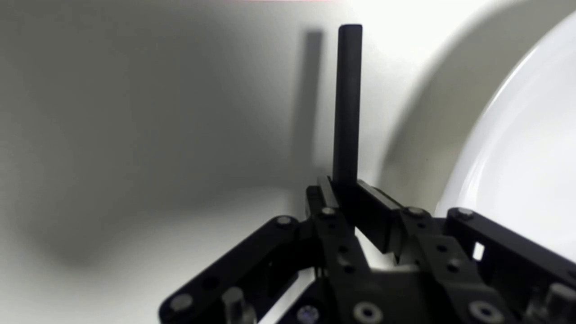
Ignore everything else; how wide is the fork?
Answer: 0.011m
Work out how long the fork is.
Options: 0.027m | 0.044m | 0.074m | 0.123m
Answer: 0.074m
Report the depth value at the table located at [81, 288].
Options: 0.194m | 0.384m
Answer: 0.194m
